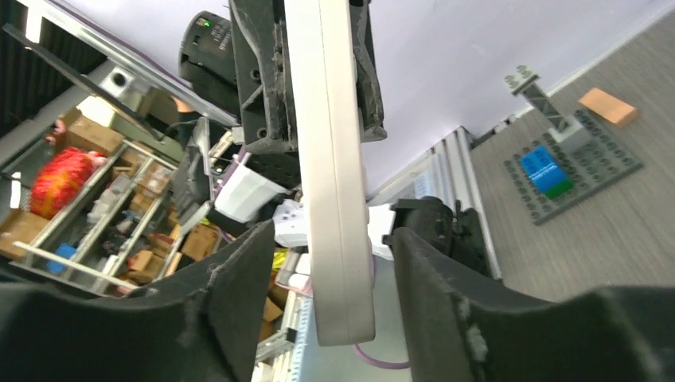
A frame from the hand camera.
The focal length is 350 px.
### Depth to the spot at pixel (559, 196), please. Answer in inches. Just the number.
16.8

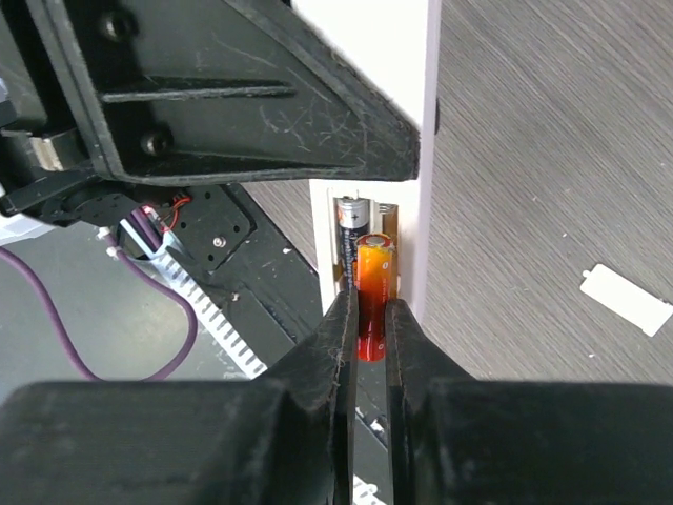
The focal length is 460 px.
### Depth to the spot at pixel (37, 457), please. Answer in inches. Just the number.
1.3

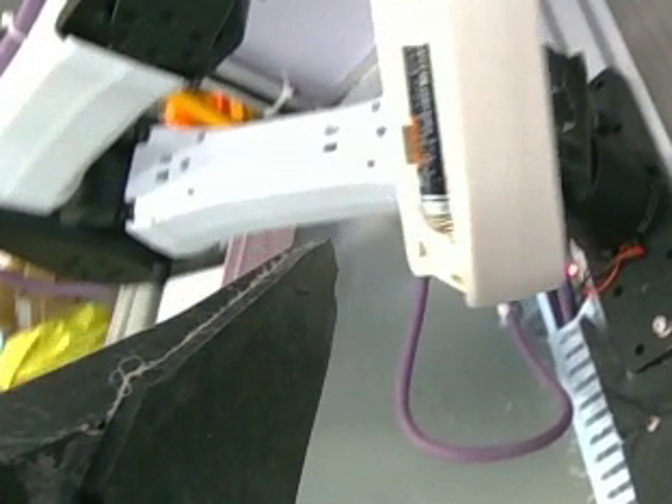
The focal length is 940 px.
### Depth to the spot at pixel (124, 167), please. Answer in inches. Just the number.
21.9

